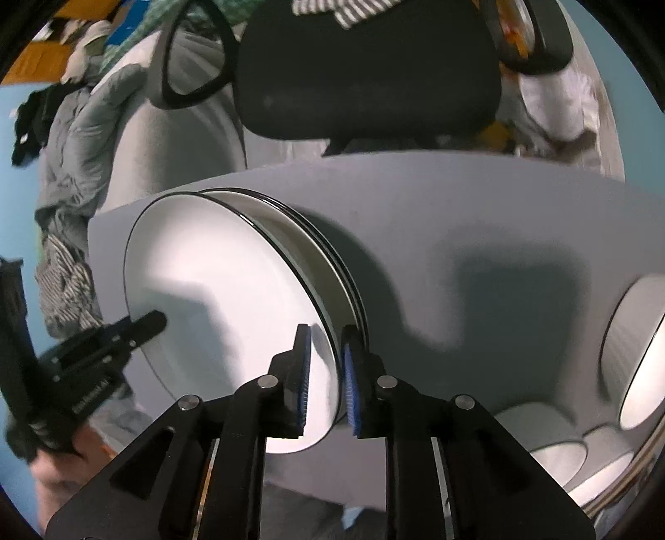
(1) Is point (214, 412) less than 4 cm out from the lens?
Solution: no
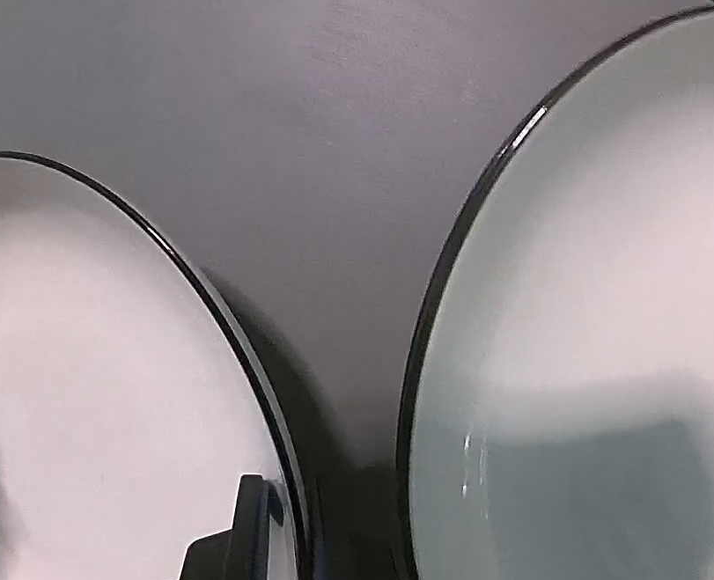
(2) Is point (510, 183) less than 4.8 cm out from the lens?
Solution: no
